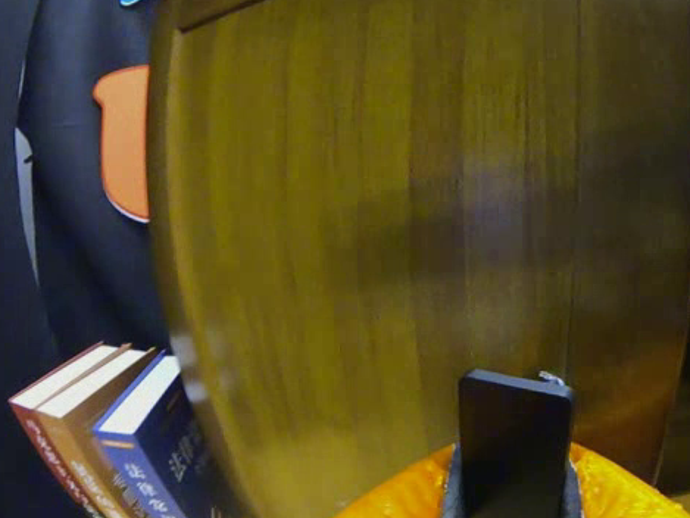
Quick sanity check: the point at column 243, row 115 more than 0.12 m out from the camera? Yes
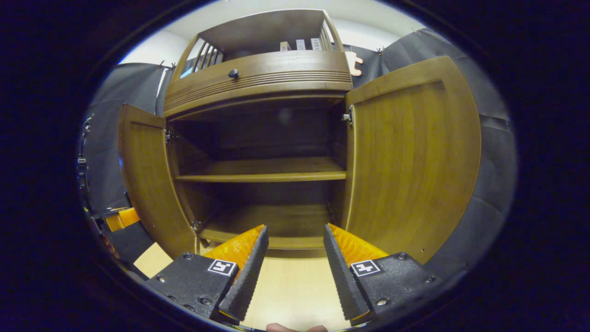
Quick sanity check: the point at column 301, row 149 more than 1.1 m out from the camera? No
